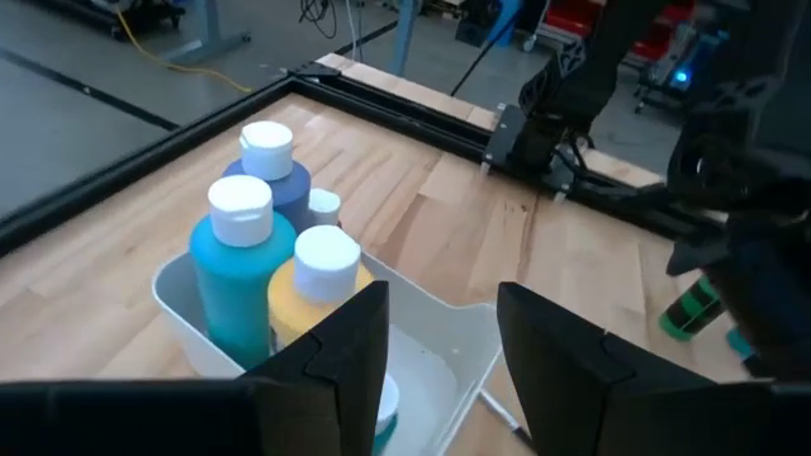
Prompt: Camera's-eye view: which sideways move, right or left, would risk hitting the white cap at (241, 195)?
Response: left

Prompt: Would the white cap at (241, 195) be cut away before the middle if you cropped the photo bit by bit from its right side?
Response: no

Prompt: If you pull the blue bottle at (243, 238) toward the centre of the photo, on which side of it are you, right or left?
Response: right

